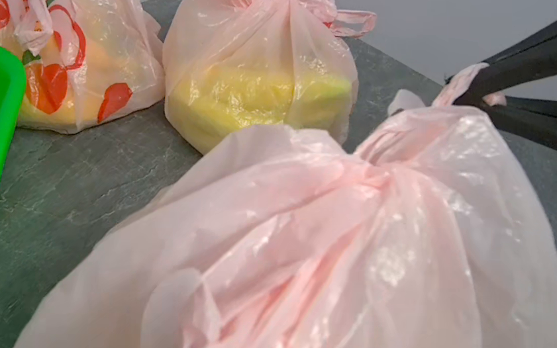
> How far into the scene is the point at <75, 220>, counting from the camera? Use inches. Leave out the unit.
15.3
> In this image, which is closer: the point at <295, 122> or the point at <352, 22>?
point at <295, 122>
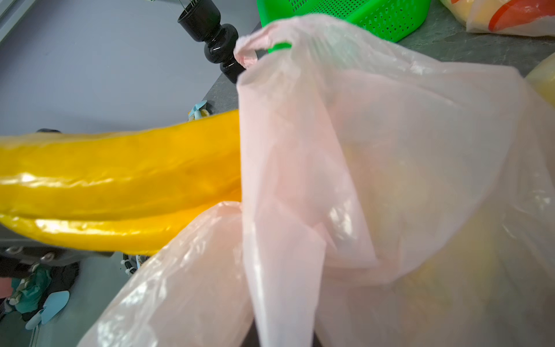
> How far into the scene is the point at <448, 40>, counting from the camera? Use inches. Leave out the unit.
10.3
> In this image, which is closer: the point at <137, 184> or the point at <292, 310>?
point at <292, 310>
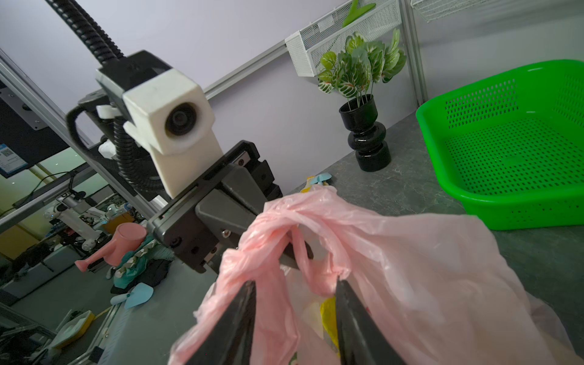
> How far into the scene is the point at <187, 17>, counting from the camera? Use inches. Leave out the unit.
20.7
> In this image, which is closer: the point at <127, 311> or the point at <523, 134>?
point at <523, 134>
